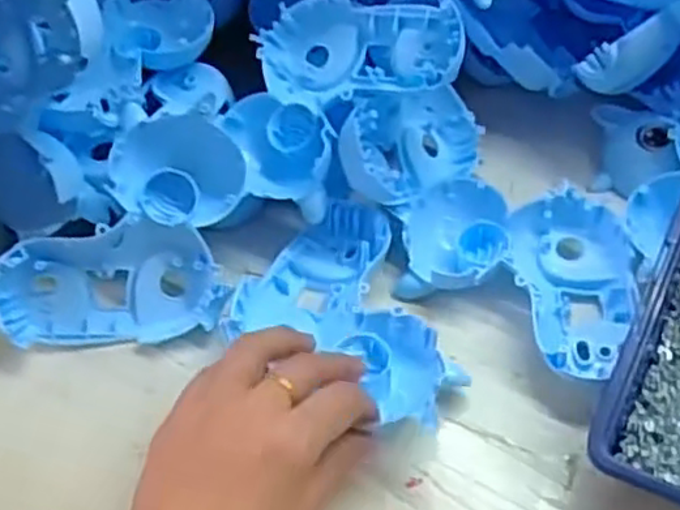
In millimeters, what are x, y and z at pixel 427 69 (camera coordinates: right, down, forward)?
(48, -102, 447)

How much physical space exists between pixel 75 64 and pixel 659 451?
0.326 meters

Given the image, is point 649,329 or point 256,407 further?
point 649,329

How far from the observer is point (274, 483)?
32.0 cm

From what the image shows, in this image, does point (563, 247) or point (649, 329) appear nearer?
point (649, 329)

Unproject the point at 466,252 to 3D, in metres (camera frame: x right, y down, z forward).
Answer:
(0.076, -0.002, 0.484)

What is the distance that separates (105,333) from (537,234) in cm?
25.4

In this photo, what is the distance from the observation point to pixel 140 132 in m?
0.455

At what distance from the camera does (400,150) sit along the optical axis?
50.5cm

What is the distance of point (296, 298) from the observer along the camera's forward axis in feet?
1.542

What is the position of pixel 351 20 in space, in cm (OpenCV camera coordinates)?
(0.7, -14.2, 49.0)

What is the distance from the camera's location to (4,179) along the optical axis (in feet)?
1.532

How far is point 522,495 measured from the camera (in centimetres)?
38.9

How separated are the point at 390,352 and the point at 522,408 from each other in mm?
75

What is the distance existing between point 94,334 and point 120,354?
20mm

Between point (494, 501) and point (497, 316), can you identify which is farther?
point (497, 316)

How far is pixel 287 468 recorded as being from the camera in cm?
32.2

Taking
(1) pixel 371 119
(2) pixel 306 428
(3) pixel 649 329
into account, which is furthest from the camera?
(1) pixel 371 119

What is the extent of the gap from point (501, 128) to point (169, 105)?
221 millimetres

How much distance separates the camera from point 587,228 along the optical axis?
47.1 centimetres

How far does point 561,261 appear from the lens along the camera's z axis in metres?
0.470

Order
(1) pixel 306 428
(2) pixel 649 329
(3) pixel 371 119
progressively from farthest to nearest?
(3) pixel 371 119 > (2) pixel 649 329 > (1) pixel 306 428

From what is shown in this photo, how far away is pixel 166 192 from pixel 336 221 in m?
0.100
